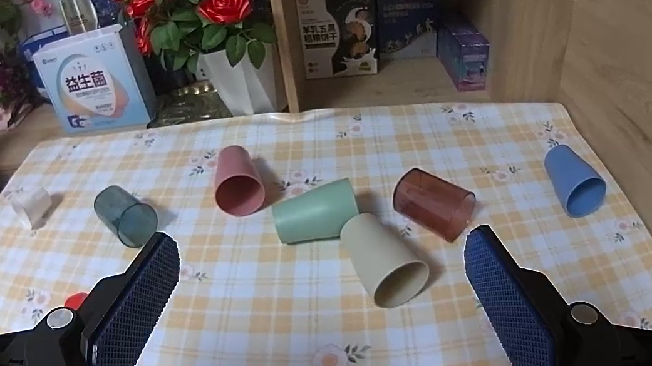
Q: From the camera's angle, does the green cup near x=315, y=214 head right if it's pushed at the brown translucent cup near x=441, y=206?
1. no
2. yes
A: 2. yes
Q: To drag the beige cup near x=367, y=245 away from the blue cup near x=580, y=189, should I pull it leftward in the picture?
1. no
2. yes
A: 2. yes
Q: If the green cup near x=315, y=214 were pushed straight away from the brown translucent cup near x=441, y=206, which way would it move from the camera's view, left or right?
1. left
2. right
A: 1. left
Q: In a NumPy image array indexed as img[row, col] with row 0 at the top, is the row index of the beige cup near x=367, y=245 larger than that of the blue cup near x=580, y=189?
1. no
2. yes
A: 2. yes
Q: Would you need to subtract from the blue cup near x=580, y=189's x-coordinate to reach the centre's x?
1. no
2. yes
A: 2. yes
